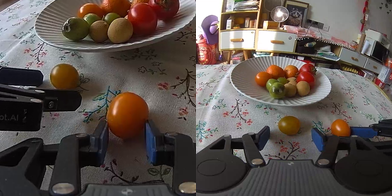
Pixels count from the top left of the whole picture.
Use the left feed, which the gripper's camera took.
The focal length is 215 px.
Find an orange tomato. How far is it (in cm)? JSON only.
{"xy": [127, 115], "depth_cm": 13.5}
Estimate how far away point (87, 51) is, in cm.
19.0
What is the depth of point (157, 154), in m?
0.094
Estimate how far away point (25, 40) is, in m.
0.298
